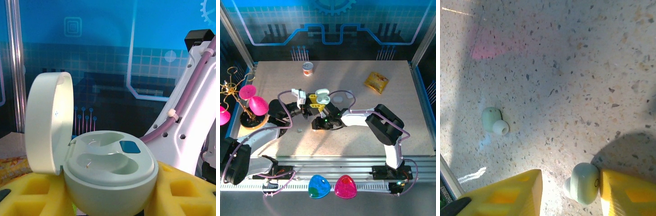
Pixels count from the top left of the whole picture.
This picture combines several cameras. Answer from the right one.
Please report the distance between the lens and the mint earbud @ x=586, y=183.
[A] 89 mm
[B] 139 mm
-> A
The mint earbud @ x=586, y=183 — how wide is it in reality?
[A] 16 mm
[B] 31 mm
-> A
